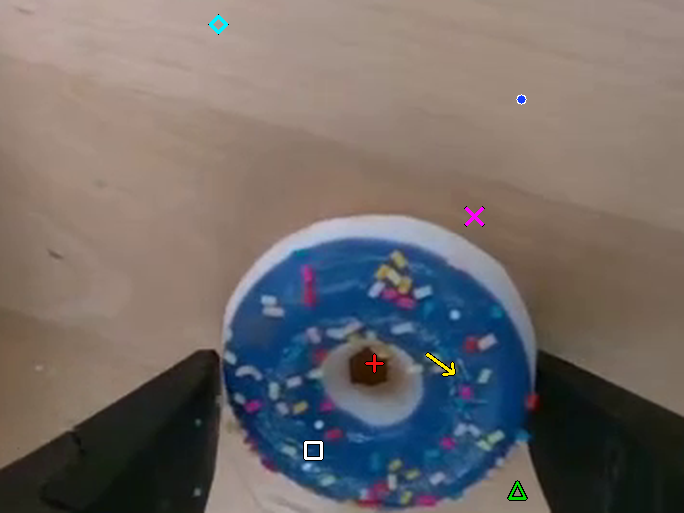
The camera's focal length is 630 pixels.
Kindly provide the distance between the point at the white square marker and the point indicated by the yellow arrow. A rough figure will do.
~1 inch

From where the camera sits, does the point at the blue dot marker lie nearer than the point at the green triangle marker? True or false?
True

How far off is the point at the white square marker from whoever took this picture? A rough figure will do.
~4 inches

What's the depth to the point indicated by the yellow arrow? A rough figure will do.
~3 inches

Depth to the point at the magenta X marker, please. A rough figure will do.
~4 inches

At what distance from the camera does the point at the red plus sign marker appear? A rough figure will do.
~4 inches

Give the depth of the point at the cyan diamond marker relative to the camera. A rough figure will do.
~4 inches

